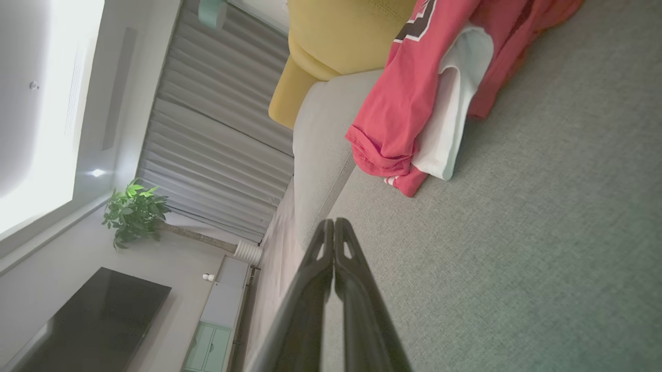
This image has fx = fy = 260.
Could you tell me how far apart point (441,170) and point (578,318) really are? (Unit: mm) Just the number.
121
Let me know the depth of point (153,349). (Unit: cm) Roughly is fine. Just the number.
219
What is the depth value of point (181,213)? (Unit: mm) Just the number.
4007
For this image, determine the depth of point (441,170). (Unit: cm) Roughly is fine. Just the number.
20
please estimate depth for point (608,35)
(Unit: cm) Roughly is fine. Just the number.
13
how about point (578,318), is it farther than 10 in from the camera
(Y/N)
N
